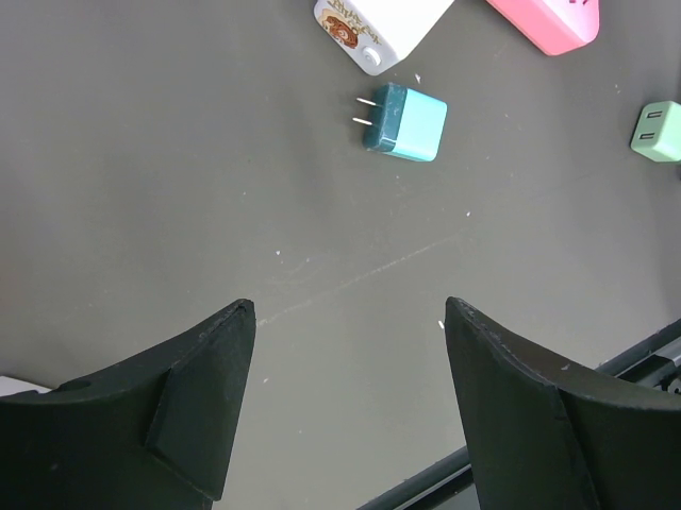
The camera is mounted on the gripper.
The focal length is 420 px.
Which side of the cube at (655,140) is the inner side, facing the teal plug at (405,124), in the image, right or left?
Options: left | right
left

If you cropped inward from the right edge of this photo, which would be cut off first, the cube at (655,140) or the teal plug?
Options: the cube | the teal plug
the cube

